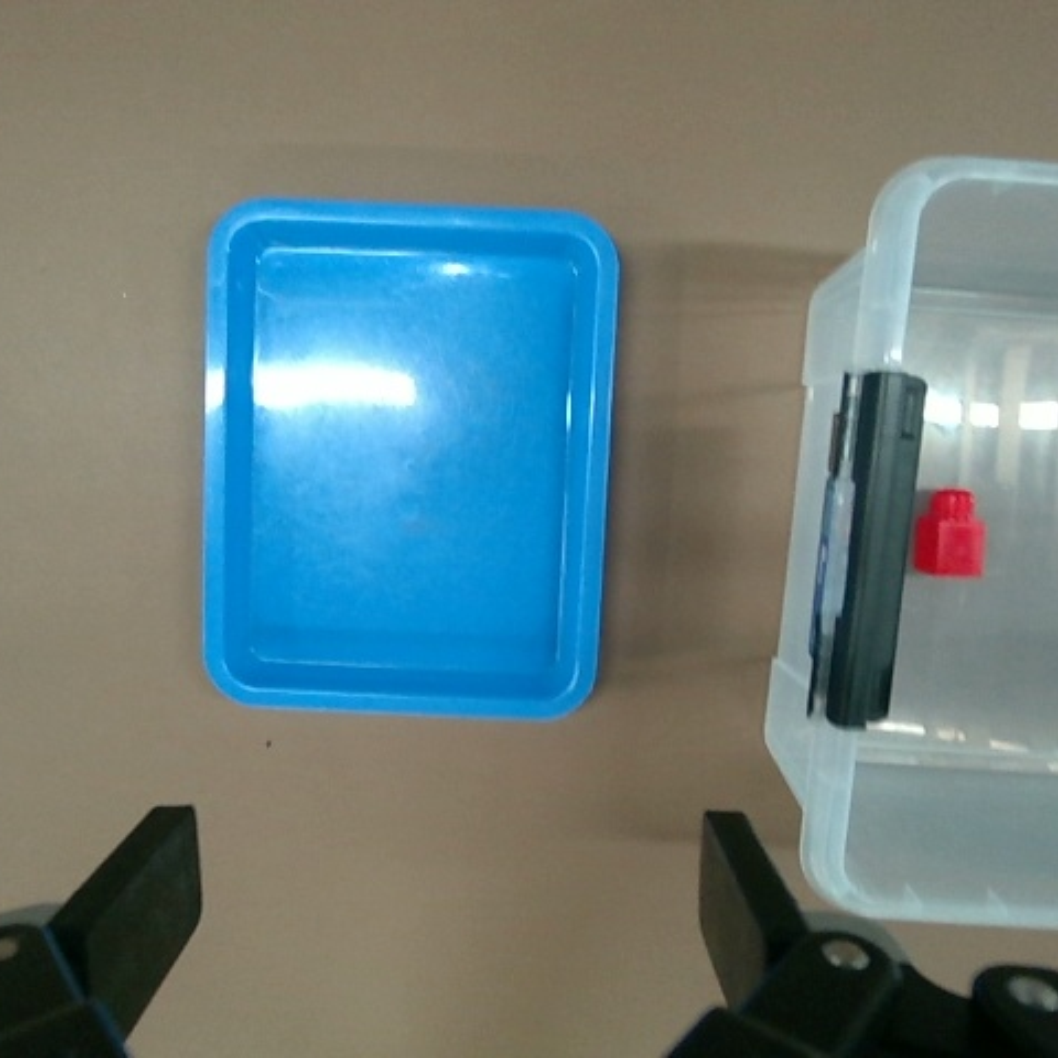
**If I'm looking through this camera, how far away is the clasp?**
Approximately 418 mm

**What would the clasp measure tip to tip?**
Approximately 177 mm

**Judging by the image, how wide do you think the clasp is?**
Approximately 43 mm

